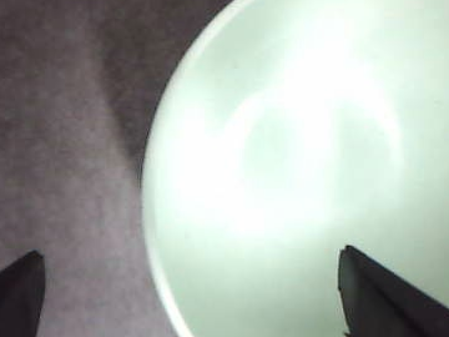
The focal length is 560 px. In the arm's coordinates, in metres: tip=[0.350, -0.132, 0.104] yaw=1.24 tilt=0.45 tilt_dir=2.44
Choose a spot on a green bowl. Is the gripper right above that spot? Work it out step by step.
Green bowl: at (372, 104)
Going straight down, the gripper lands at: (174, 242)
Offset right in the image: about 0.078 m
Offset up in the image: about 0.044 m
Image right, in the arm's axes = (cos(yaw), sin(yaw)) = (cos(1.24), sin(1.24)) = (0.325, 0.946)
Image up, in the arm's axes = (-sin(yaw), cos(yaw)) = (-0.946, 0.325)
Move = offset right * image right + offset up * image up = 0.078 * (0.325, 0.946) + 0.044 * (-0.946, 0.325) = (-0.016, 0.088) m
Goal = tip + move = (0.350, -0.132) + (-0.016, 0.088) = (0.334, -0.044) m
Length of the move = sqrt((-0.016)^2 + 0.088^2) = 0.089 m
Lined up (within 0.02 m)? 0.089 >= 0.02, so no
